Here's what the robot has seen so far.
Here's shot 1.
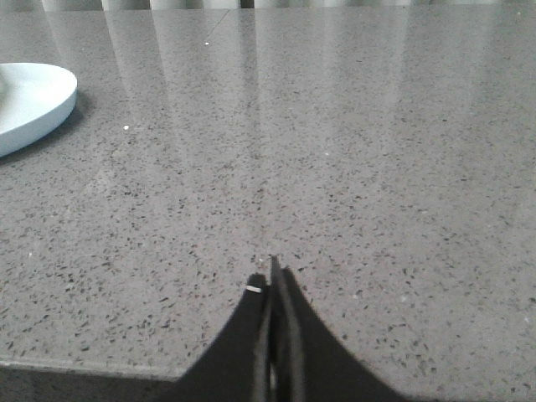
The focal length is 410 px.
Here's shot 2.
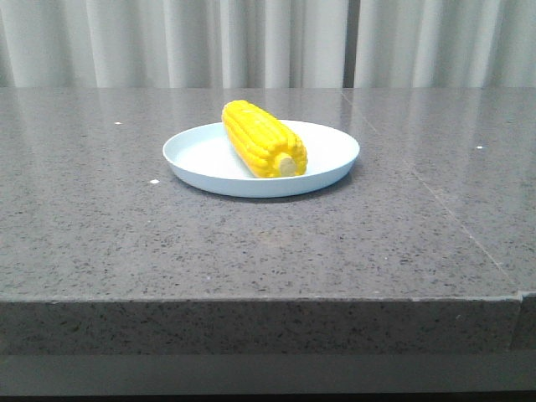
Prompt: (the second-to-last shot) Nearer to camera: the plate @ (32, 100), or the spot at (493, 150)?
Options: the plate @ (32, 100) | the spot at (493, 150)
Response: the spot at (493, 150)

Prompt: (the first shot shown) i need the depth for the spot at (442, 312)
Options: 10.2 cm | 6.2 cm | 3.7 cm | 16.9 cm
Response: 16.9 cm

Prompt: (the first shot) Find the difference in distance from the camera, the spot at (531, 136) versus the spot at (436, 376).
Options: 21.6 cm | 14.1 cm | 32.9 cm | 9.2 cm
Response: 14.1 cm

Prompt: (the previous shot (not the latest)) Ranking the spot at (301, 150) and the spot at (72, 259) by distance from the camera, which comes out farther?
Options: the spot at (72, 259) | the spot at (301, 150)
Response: the spot at (301, 150)

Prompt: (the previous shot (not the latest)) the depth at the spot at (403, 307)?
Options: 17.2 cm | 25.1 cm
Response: 17.2 cm

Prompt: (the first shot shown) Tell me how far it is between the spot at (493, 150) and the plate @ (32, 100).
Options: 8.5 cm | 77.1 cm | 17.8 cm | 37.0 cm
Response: 37.0 cm

